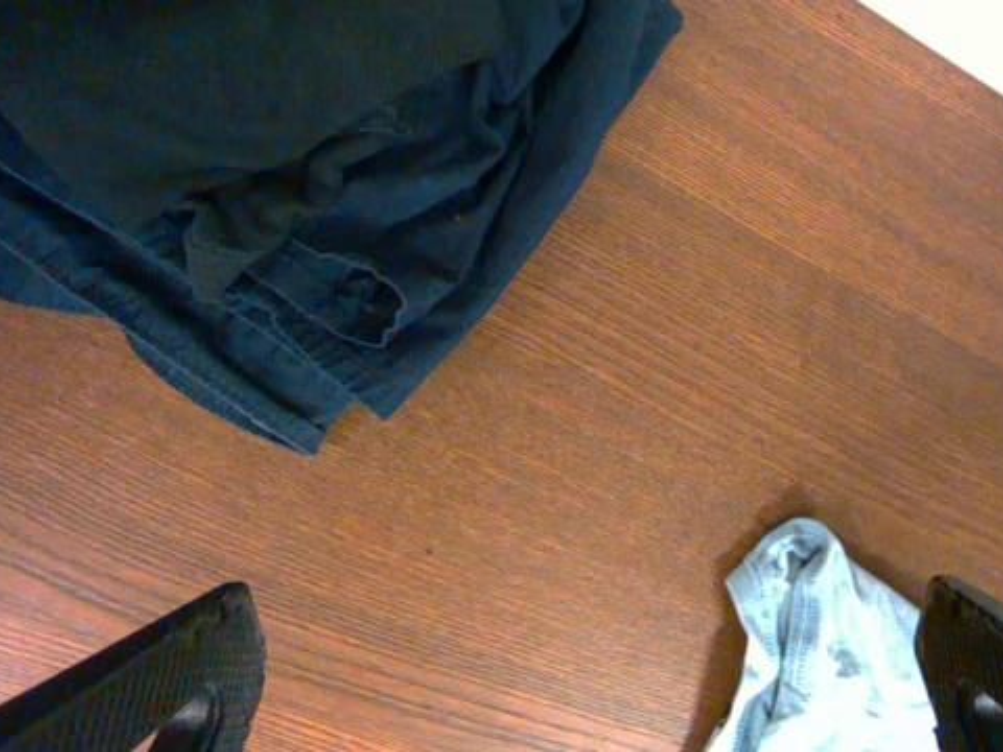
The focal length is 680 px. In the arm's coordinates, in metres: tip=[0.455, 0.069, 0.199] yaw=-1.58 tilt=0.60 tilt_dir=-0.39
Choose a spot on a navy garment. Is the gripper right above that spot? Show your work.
Navy garment: at (241, 168)
Spot straight below the gripper: (476, 500)
Gap right in the image ≈ -0.089 m
Gap up in the image ≈ 0.121 m
Image right, in the arm's axes = (cos(yaw), sin(yaw)) = (cos(-1.58), sin(-1.58)) = (-0.009, -1.000)
Image up, in the arm's axes = (-sin(yaw), cos(yaw)) = (1.000, -0.009)
Move = gap right · image right + gap up · image up = -0.089 · (-0.009, -1.000) + 0.121 · (1.000, -0.009) = (0.122, 0.088) m
New position = tip + move = (0.455, 0.069) + (0.122, 0.088) = (0.577, 0.157) m
Length of the move = √(0.122² + 0.088²) = 0.150 m
Lined up (within 0.02 m)? 0.150 ≥ 0.02, so no
